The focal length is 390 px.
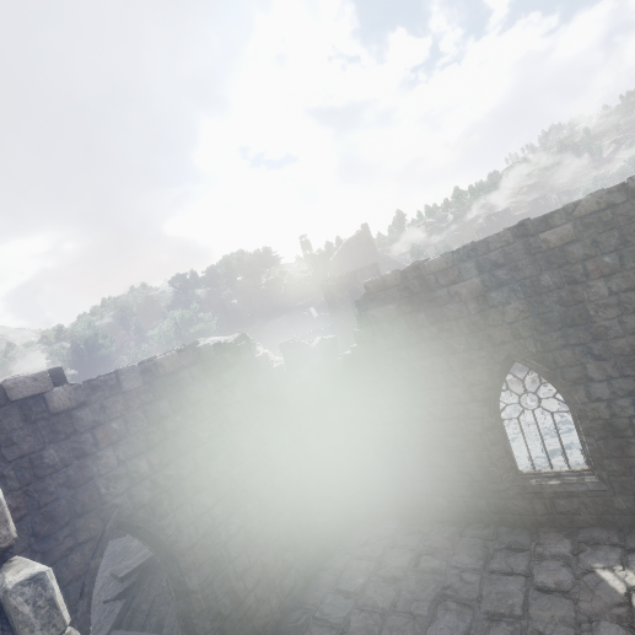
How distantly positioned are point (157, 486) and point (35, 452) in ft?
7.37

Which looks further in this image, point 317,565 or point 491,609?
point 317,565

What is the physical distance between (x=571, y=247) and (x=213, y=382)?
8.23 metres

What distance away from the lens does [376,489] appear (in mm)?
11811

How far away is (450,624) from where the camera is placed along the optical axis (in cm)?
777

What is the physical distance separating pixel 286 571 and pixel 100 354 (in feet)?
228

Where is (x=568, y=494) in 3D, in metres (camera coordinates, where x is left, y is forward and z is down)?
(-5.63, 9.17, 4.00)

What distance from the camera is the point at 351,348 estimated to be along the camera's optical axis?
11.4m

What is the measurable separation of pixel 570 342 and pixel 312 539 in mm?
7852

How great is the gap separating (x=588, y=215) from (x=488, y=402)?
15.1ft

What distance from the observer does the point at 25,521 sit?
5.73 m

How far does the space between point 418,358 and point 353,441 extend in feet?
11.5

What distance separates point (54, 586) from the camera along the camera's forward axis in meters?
2.18

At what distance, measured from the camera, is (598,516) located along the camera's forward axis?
352 inches

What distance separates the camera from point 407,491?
11.3 metres

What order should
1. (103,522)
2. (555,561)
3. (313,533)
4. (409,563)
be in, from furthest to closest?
(313,533)
(409,563)
(555,561)
(103,522)

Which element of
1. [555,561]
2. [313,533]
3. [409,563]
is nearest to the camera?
[555,561]

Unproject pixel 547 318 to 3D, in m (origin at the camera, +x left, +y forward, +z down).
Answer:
(-4.92, 8.64, 0.03)

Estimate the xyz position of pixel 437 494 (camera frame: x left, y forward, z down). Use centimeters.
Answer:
(-322, 1083, 478)

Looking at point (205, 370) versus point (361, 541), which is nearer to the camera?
point (205, 370)

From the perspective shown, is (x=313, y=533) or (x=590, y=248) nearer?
(x=590, y=248)

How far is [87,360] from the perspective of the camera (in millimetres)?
67936

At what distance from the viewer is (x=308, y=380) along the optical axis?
11871 millimetres
